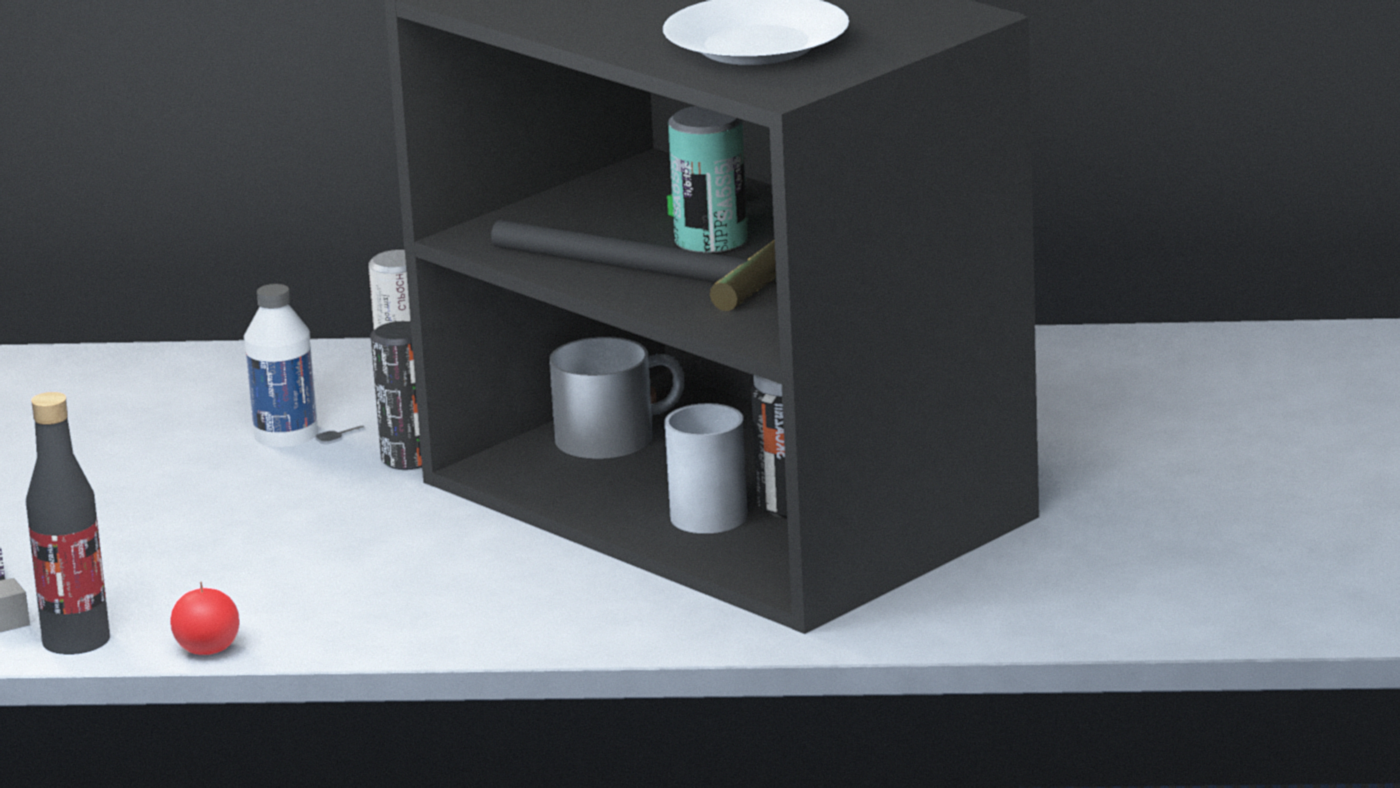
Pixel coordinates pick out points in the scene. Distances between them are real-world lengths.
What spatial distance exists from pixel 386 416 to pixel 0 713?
952 millimetres

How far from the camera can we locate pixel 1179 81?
4732 millimetres

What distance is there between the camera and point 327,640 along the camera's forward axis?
406.2 centimetres

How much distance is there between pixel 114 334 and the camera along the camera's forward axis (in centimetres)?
492.6

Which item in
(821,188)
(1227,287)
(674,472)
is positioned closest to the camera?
(821,188)

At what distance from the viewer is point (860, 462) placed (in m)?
4.02

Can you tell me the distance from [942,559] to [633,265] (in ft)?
1.25

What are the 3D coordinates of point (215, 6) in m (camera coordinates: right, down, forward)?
(-0.497, -0.397, 4.770)

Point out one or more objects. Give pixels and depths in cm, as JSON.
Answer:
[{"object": "mug", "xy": [706, 468], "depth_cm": 416.5}, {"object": "can", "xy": [708, 180], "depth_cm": 415.1}]

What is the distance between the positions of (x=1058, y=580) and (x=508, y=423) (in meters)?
0.59

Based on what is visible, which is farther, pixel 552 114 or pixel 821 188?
pixel 552 114

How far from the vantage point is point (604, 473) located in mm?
4321

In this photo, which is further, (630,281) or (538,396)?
(538,396)

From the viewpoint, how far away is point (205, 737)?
5114mm

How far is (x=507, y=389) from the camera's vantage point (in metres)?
4.38

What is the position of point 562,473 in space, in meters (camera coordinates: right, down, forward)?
(-0.128, 0.074, 4.326)

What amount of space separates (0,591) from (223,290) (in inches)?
33.38

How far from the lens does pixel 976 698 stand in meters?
5.03
